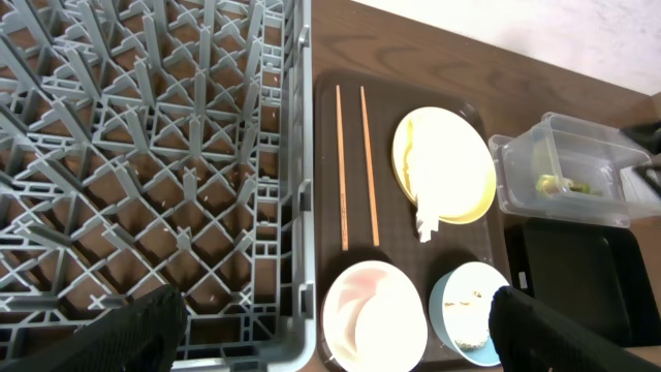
To sit at the horizontal centre of the frame, the black tray located at <460, 244> should move left.
The sideways direction that takes the gripper away from the light blue bowl located at <476, 275> is left.
